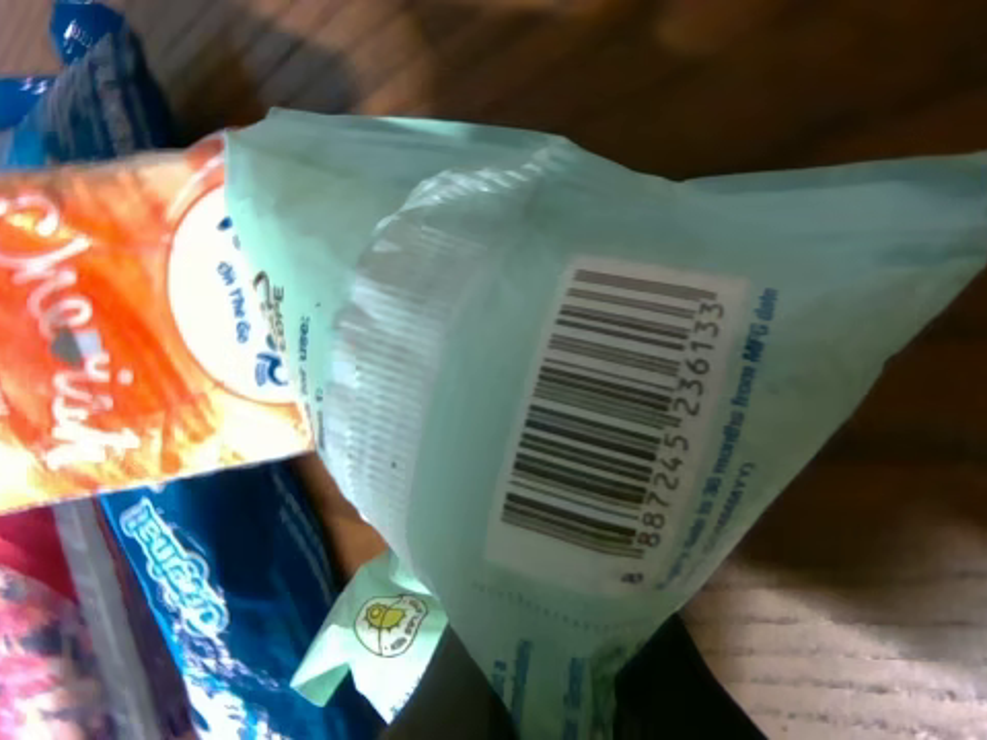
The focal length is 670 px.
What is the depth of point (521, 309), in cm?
6.6
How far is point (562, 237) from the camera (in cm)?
6.9
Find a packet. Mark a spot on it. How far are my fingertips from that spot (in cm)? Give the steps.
Where the fingertips would meet: at (545, 612), depth: about 9.5 cm
Packet: at (93, 379), depth: about 10.2 cm
Forward = object depth - fingertip depth = 10.2 - 9.5 = 0.7 cm
Right of the fingertips: about -7.0 cm
Down from the fingertips: about -3.3 cm
Total distance = sqrt(forward^2 + right^2 + down^2) = sqrt(0.7^2 + (-7.0)^2 + (-3.3)^2) = 7.8 cm
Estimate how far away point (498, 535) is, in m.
0.07
